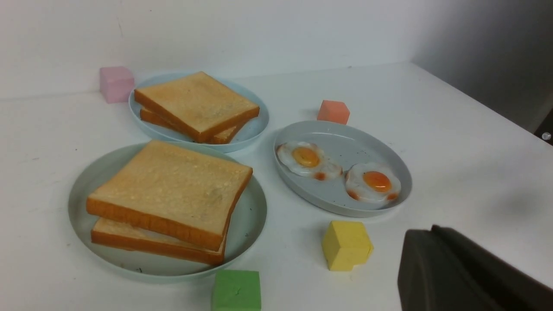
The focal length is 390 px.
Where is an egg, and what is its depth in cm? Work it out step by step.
Position in the image: (306, 160)
Edges: (276, 153), (341, 167)
Size in pixels = sqrt((341 - 276)^2 + (167 - 153)^2) = 66 px
Real size ≈ 9.1 cm
Depth = focal length * real size / size in pixels = 390 * 9.1 / 66 = 53.8 cm
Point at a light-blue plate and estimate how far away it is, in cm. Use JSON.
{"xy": [250, 132], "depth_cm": 56.6}
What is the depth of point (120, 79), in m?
0.54
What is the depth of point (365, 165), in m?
0.55
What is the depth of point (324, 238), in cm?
41.4
